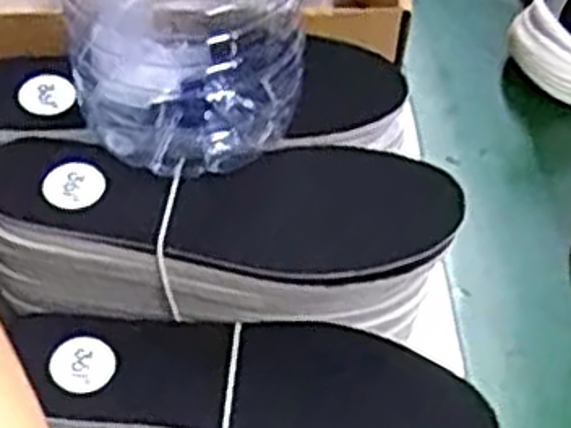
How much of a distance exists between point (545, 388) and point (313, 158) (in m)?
0.178

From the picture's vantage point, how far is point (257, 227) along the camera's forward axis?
0.449m

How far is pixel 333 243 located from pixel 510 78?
0.279 meters

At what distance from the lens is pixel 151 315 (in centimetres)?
46.7

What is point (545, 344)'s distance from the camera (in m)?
0.559

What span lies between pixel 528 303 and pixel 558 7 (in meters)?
0.191

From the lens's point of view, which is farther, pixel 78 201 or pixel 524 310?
pixel 524 310

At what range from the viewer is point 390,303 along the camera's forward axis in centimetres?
46.0

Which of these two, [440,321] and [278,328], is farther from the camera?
[440,321]

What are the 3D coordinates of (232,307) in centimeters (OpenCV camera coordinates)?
(-2.3, 4.1, 45.5)

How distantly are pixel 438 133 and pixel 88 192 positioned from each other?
26.1 cm

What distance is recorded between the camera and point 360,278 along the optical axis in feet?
1.415

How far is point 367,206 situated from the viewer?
46.1 centimetres

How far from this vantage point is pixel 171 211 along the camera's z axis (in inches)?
17.99

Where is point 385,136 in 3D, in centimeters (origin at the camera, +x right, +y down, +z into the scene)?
(4.7, -3.6, 50.4)

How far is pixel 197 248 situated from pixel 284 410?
7.6 cm

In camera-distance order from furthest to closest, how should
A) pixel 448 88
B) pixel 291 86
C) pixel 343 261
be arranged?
pixel 448 88 > pixel 291 86 > pixel 343 261

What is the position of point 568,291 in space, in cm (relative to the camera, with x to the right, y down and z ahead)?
(15.1, 4.2, 57.3)

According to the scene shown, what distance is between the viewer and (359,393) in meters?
0.440

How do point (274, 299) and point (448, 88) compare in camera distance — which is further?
point (448, 88)

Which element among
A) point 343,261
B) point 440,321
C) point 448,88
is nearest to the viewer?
point 343,261

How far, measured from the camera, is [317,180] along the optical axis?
472 mm

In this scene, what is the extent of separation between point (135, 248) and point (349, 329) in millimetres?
100
